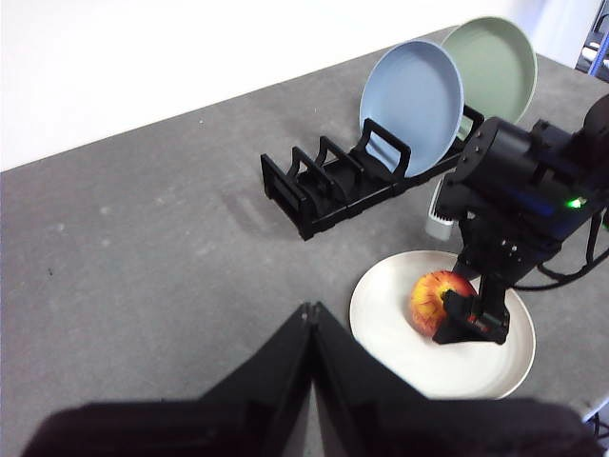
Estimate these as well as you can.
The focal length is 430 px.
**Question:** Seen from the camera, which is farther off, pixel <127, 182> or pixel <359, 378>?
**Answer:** pixel <127, 182>

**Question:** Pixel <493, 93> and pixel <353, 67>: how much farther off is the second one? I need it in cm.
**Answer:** roughly 26.2 cm

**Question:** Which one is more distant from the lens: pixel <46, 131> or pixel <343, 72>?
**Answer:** pixel <343, 72>

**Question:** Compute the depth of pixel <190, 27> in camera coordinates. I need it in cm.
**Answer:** roughly 75.4 cm

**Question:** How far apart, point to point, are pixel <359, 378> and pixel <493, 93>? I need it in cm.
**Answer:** roughly 71.2 cm

